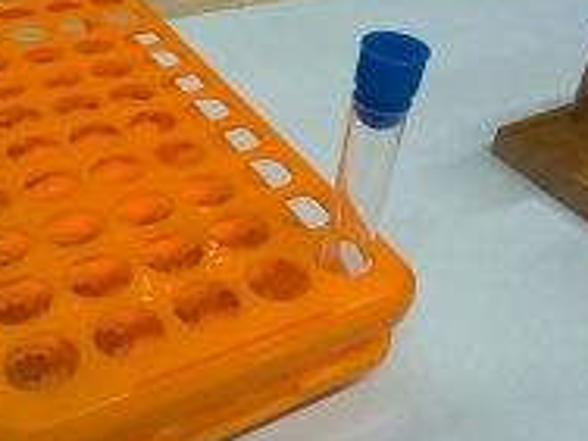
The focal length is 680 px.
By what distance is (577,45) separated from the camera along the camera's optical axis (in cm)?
45.4

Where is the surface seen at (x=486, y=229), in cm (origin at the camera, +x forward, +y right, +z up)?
(29.8, 8.1, -0.4)

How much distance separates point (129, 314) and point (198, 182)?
61 mm

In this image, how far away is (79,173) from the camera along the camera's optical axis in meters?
0.221

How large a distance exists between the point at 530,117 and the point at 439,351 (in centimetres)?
15.5

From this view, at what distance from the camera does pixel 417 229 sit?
0.293m

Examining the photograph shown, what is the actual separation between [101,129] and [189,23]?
0.666 ft

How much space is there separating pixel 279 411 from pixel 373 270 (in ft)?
0.163

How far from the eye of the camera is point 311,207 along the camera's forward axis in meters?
0.256

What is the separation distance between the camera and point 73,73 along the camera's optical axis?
0.272m

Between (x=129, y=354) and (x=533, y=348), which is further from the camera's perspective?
(x=533, y=348)

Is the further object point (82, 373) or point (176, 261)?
point (176, 261)

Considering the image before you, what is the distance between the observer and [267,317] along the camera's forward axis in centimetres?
18.2

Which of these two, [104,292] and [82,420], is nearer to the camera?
[82,420]

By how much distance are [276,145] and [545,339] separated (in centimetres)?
12.0

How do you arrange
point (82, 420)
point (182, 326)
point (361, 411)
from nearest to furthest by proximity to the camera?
point (82, 420) < point (182, 326) < point (361, 411)

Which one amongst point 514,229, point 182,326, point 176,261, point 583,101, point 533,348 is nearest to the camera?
point 182,326

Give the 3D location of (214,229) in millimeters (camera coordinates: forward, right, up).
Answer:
(209, -25, -3)

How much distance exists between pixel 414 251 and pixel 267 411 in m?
0.110

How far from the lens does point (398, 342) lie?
9.65 inches

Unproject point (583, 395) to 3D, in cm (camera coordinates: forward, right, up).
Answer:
(23.6, 9.6, -5.8)

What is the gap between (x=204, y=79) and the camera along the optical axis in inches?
10.92

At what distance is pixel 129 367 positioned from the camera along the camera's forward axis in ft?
0.540
